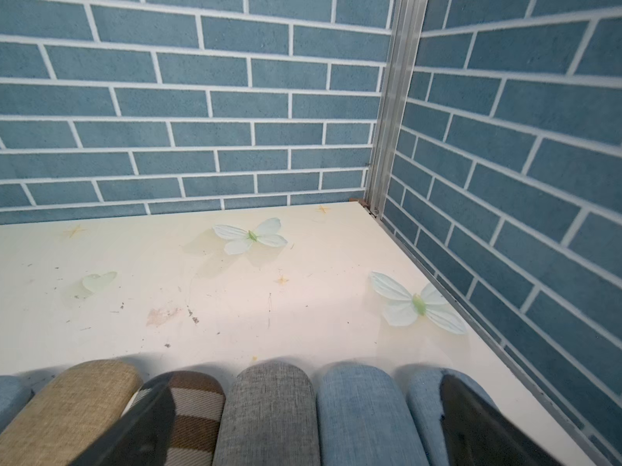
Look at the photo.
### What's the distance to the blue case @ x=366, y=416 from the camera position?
Around 17.1 cm

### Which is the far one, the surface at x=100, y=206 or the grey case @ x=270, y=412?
The surface at x=100, y=206

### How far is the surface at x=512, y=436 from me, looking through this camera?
Around 6.5 cm

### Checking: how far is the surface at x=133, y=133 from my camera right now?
Around 39.7 cm

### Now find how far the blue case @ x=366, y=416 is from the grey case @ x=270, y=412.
Around 6.3 cm

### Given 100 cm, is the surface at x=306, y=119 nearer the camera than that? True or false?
True

